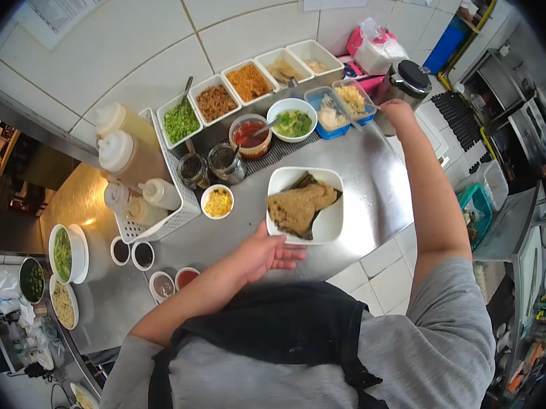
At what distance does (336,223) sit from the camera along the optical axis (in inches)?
15.46

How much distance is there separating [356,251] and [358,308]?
0.209 m

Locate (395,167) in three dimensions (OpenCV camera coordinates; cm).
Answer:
(29.4, -9.1, 43.6)

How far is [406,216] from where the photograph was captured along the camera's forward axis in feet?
1.364

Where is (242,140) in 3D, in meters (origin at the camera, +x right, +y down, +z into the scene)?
(-0.068, -0.143, 0.448)

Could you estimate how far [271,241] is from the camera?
1.158ft

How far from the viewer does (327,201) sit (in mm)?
382

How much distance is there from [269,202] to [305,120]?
0.712 feet

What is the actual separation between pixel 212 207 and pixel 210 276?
0.164 meters

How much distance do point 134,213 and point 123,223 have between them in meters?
0.076

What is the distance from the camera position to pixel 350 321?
20.6 cm

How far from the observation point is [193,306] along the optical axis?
289 mm

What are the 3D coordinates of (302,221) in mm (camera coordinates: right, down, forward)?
(54, 32, 386)

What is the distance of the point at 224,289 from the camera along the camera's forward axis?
311mm

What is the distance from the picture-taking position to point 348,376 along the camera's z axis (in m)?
0.138

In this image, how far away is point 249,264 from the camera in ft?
1.069
